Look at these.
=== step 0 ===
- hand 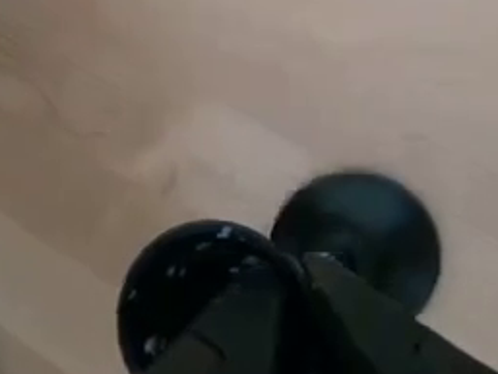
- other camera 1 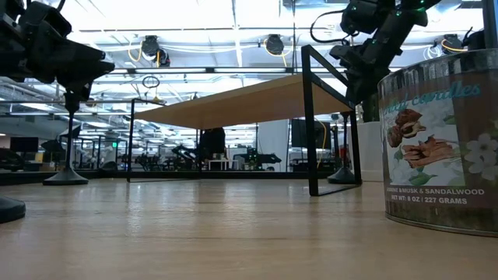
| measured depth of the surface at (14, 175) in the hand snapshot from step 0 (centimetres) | 30 |
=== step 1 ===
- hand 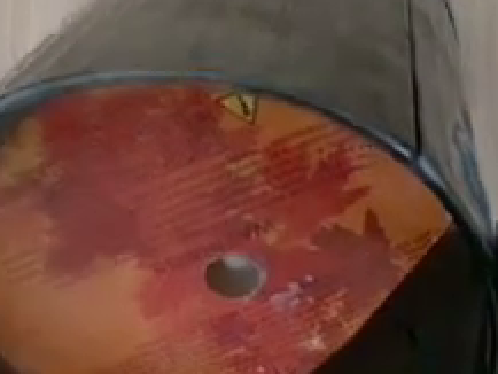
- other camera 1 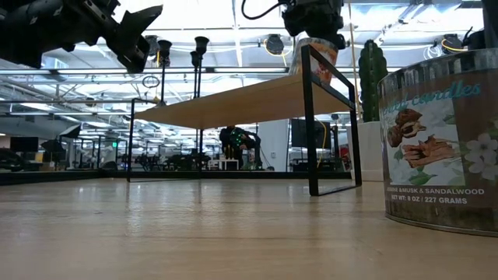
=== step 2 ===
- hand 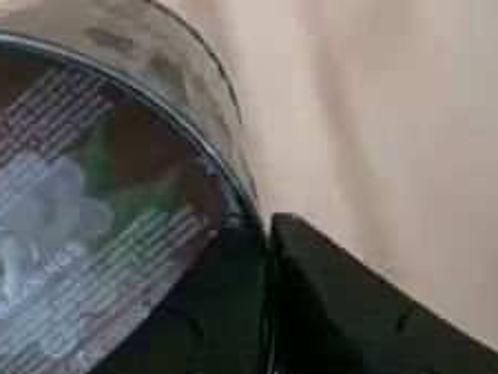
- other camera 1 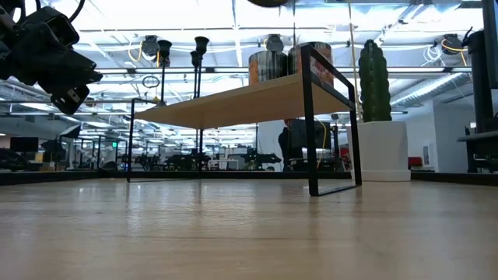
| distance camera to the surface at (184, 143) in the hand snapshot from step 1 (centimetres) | 12 |
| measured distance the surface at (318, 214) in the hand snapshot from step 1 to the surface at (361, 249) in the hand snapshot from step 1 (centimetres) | 1 |
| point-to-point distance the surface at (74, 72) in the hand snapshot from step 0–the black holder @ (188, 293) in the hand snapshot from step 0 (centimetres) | 23 |
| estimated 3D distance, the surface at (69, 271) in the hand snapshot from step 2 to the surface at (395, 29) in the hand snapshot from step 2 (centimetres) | 27 |
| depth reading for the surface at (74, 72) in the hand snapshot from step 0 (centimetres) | 31 |
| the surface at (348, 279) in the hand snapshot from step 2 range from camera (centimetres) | 8 |
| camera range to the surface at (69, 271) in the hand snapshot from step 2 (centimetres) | 12 |
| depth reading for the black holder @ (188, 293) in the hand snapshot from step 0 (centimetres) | 10 |
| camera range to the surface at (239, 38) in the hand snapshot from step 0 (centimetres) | 29 |
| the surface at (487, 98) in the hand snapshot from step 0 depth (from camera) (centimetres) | 26 |
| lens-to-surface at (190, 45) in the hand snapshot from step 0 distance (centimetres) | 29 |
